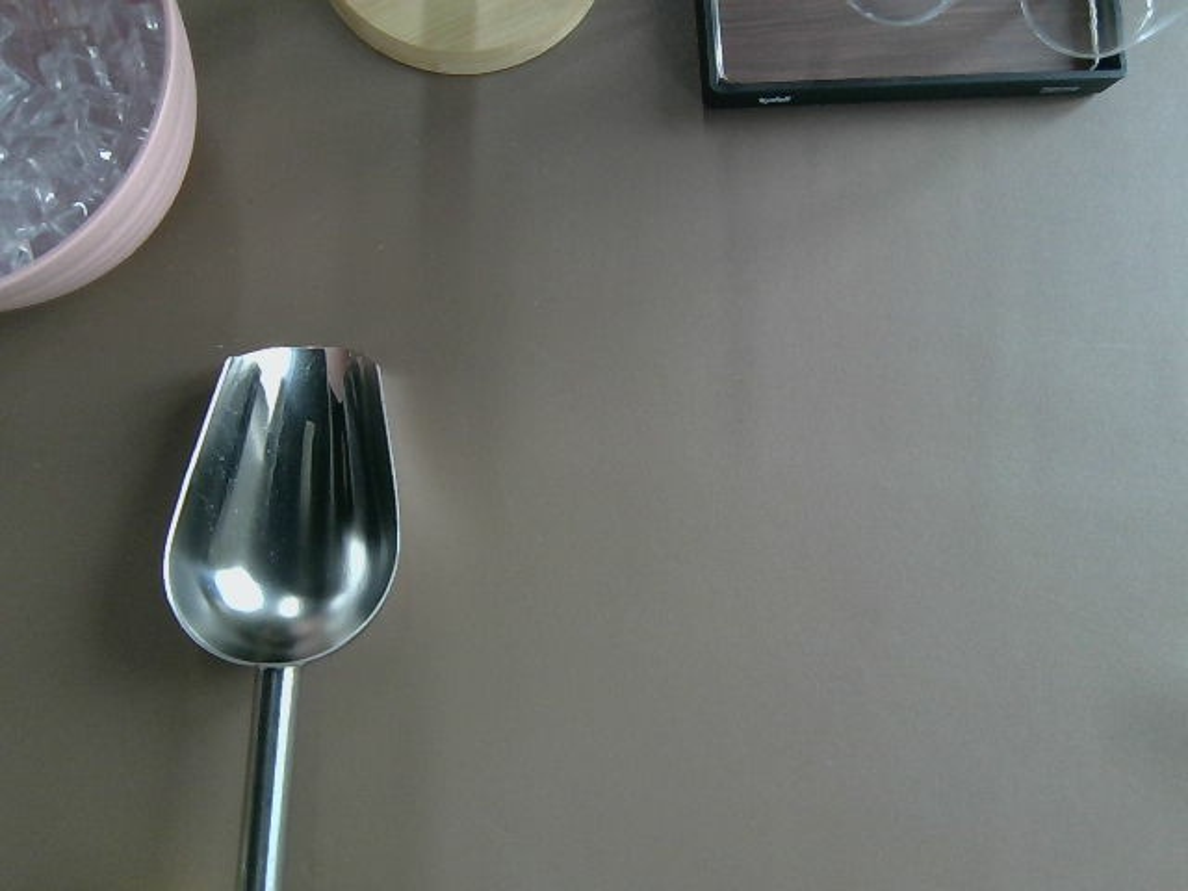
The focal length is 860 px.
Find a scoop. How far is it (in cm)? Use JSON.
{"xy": [283, 520], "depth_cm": 38.4}
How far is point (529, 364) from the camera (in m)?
0.42
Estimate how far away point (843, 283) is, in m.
0.43
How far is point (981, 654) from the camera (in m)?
0.41
